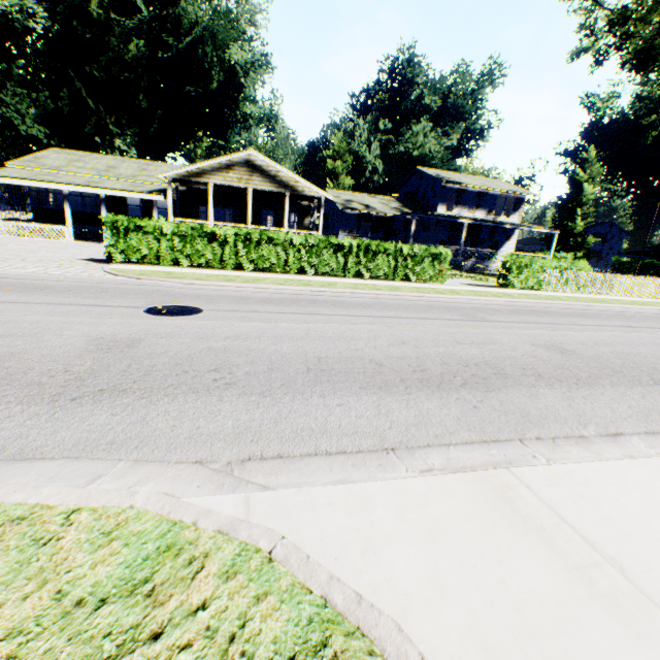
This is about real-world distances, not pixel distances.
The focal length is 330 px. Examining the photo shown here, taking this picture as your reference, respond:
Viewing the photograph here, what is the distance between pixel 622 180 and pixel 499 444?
90842 mm

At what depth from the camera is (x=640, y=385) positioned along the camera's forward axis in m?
5.16

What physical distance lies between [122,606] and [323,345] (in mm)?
4298

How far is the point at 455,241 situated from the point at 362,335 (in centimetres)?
3293

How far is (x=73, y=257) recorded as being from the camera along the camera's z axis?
1403 cm

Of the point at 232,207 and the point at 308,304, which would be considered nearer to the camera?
the point at 308,304

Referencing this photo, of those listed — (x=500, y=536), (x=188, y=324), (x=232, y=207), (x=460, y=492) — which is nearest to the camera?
(x=500, y=536)

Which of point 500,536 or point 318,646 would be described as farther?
point 500,536

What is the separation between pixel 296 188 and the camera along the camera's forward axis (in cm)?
2280

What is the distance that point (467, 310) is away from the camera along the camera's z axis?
10266 mm

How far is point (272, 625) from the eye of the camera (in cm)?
146

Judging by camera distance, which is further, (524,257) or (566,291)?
(566,291)

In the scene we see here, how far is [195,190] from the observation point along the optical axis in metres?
24.8

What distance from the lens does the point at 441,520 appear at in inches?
86.3

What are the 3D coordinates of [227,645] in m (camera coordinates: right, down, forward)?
(-0.43, 1.32, 1.38)

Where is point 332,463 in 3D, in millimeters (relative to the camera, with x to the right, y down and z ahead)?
(21, 1084, 2680)

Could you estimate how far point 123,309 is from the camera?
666 centimetres

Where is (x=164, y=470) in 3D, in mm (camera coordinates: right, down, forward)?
(-1218, 1036, 2428)

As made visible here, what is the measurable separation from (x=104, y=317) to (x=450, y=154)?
52.7 metres

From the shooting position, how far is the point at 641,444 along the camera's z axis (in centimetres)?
339

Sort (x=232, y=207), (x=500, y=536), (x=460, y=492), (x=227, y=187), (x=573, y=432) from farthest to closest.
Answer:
(x=232, y=207)
(x=227, y=187)
(x=573, y=432)
(x=460, y=492)
(x=500, y=536)

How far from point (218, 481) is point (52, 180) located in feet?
83.5

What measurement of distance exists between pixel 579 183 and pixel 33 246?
219 ft
